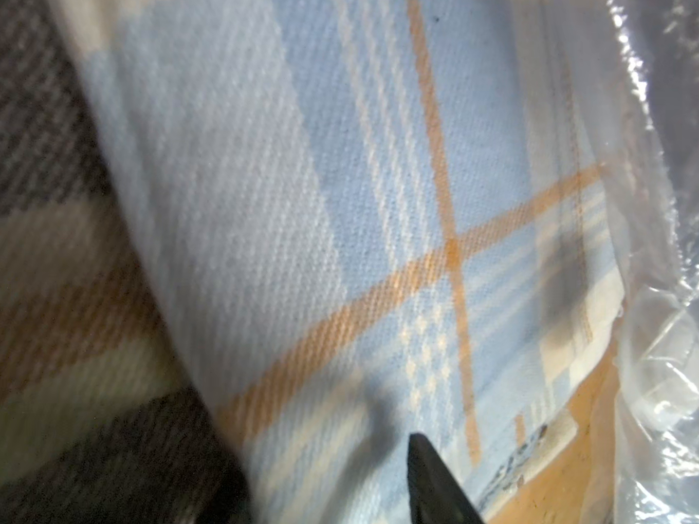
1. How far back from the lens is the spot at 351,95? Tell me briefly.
Depth: 0.074 m.
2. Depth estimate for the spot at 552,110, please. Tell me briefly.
0.122 m, roughly.
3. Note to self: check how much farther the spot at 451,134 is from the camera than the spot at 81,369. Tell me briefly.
Around 0.036 m, I think.
